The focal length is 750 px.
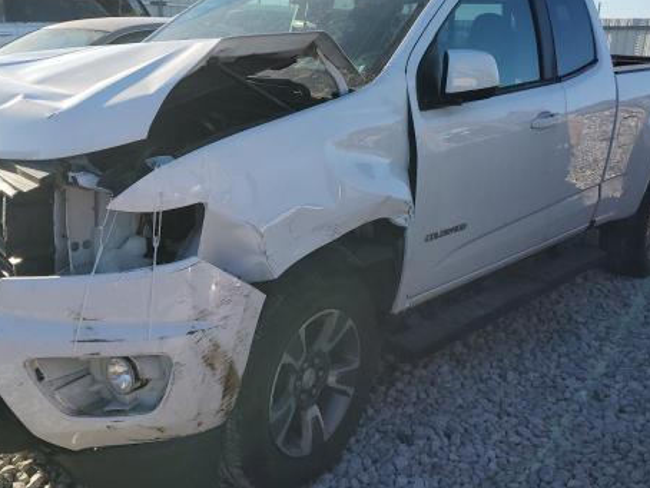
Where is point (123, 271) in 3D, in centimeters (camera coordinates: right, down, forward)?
(-59, 8, 218)

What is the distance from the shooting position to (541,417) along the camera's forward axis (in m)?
3.57

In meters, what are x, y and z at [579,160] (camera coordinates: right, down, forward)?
(1.43, -0.47, 4.28)

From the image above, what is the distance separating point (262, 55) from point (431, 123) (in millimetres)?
849

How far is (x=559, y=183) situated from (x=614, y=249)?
1.62 m

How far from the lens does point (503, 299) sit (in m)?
3.94

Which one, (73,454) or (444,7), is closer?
(73,454)

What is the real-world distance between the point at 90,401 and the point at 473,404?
2.02 m

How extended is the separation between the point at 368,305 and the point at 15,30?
29.9 feet

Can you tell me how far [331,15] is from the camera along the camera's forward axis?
3481mm

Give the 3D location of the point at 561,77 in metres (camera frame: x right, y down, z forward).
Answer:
(1.28, -0.90, 4.12)

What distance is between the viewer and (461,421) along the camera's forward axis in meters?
3.45

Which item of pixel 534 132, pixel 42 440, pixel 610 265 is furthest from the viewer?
pixel 610 265

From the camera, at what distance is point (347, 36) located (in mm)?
3305

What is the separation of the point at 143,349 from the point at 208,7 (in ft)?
8.48

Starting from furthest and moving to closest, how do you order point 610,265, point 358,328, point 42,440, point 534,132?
point 610,265 → point 534,132 → point 358,328 → point 42,440

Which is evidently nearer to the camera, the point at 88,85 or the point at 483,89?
the point at 88,85

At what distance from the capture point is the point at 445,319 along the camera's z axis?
3589 millimetres

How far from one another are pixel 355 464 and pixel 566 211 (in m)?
2.14

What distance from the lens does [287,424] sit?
274 centimetres

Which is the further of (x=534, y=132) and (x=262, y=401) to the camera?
(x=534, y=132)

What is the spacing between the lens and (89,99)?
88.5 inches

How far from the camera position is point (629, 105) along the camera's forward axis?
4.72m
